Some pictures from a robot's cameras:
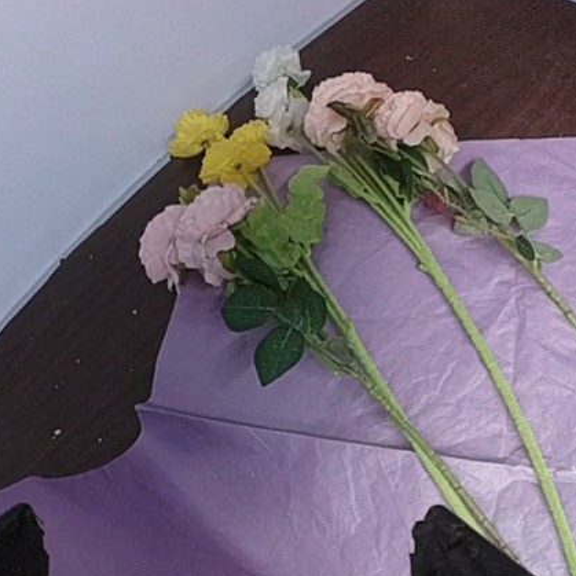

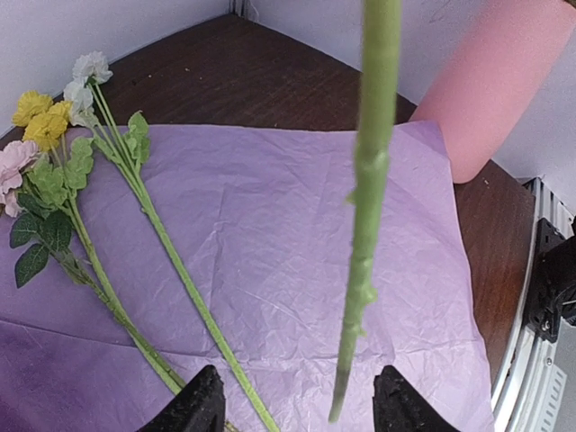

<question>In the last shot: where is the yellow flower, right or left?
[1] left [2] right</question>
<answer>[1]</answer>
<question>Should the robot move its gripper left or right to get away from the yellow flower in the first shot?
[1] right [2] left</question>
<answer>[1]</answer>
